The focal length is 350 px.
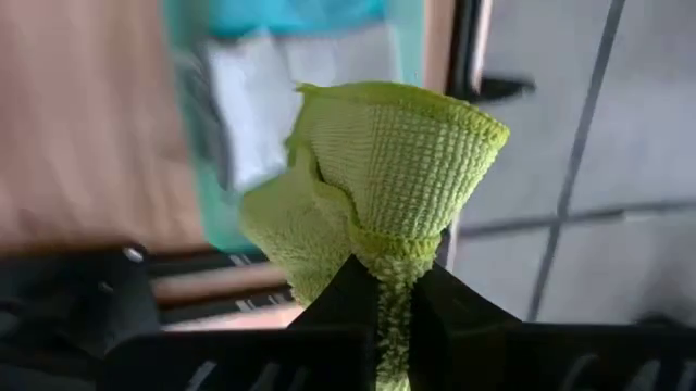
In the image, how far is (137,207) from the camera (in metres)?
0.312

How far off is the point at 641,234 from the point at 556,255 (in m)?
0.680

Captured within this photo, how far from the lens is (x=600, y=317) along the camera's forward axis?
2328 millimetres

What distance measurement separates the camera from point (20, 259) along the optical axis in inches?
11.47

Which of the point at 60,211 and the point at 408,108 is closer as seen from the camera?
the point at 408,108

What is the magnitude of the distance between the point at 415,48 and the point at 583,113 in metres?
1.670

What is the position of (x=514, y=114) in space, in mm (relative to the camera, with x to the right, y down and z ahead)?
(685, -352, 1489)

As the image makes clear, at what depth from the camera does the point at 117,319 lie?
31.5 cm

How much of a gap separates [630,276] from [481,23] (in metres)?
2.649

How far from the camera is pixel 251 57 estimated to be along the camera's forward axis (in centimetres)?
27.5

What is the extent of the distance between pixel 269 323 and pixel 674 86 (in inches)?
91.04

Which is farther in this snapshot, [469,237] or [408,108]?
[469,237]

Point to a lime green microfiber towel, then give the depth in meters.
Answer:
[375, 179], 0.085 meters

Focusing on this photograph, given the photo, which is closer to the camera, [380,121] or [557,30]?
[380,121]

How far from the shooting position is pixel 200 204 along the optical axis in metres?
0.331

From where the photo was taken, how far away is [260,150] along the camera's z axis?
0.307 m

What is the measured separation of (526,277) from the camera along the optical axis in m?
1.913

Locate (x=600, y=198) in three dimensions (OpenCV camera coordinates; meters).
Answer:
(1.339, 0.006, 1.891)
